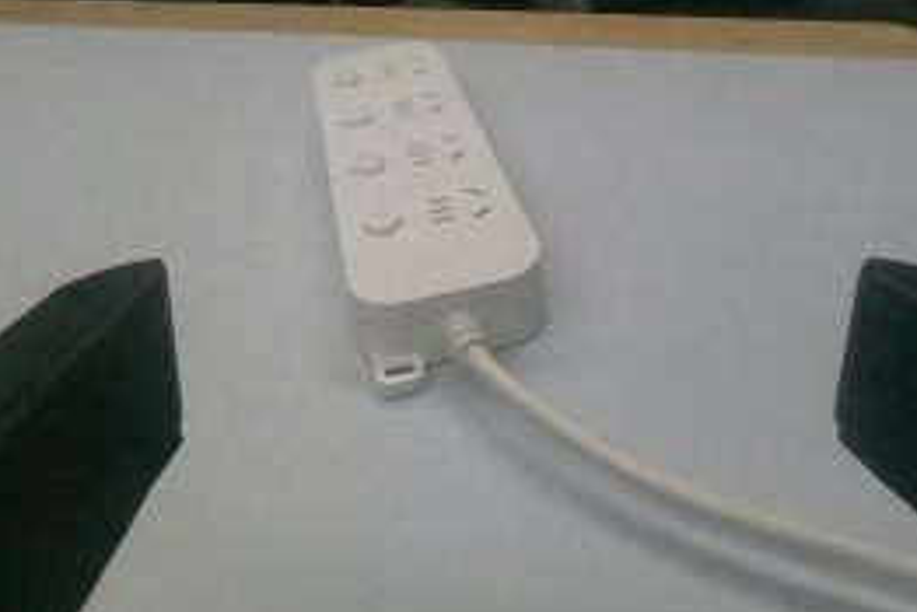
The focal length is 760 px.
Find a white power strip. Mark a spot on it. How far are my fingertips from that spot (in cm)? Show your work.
Where the fingertips would meet: at (486, 285), depth ~ 11.2 cm
White power strip: at (439, 246), depth ~ 26.6 cm
Forward = object depth - fingertip depth = 26.6 - 11.2 = 15.4 cm
Right of the fingertips ~ -0.4 cm
Down from the fingertips ~ -0.4 cm
Distance = sqrt(forward**2 + right**2 + down**2) = sqrt(15.4**2 + (-0.4)**2 + (-0.4)**2) = 15.4 cm
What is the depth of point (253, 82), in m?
0.47
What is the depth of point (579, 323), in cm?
27.2
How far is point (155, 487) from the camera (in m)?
0.23
